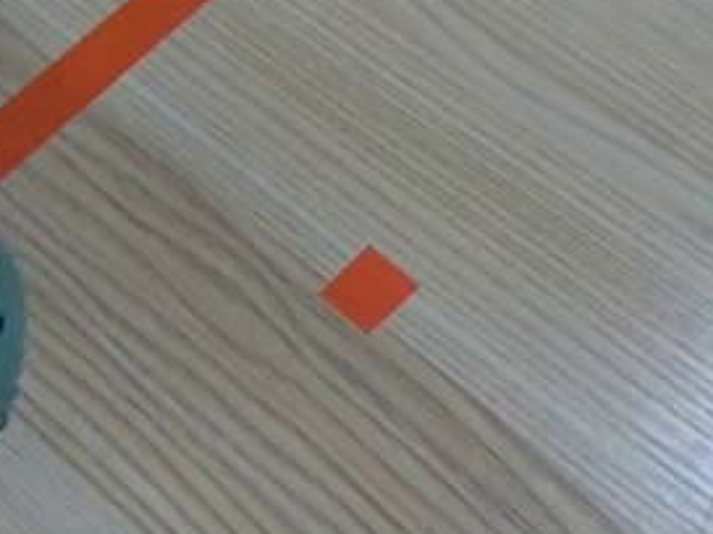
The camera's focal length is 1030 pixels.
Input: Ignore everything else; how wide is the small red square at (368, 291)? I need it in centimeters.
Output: about 2.0cm
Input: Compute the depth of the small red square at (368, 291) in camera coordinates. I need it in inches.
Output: about 11.3in
